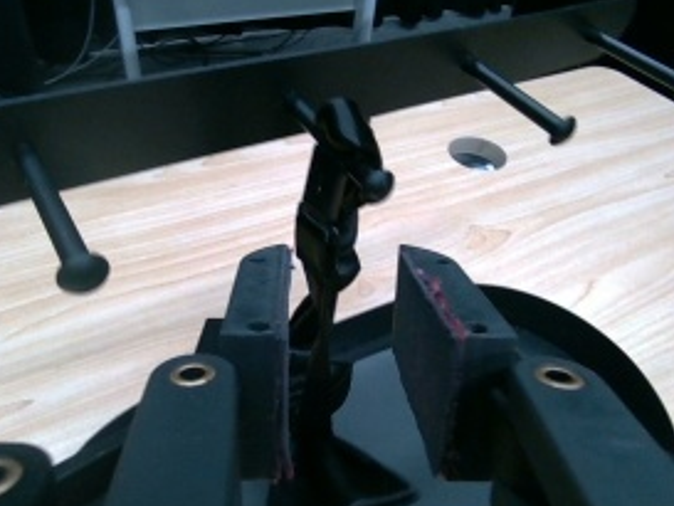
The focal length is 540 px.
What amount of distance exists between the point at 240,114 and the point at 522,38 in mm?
103

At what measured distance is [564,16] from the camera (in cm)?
18.8

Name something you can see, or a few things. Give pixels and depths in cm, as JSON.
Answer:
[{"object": "crossbar", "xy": [262, 102], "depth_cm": 13.6}]

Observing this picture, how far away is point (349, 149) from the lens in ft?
0.392

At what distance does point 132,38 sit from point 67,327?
1.335m

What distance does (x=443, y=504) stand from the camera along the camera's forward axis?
0.253 m

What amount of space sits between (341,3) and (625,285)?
1.484 meters

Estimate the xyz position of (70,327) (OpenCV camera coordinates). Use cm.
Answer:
(-15.6, 4.3, 30.0)

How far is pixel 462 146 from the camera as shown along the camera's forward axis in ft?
1.548

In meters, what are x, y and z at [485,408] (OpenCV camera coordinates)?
(0.021, 0.022, 0.079)

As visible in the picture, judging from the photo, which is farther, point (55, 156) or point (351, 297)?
point (351, 297)

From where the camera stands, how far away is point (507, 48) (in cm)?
18.1

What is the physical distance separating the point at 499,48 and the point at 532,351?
197 millimetres

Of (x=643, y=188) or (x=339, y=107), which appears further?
(x=643, y=188)

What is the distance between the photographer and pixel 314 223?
0.136m

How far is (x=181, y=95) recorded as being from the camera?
12.2 cm

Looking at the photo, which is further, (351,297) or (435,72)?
(351,297)

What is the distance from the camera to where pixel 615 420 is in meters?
0.063
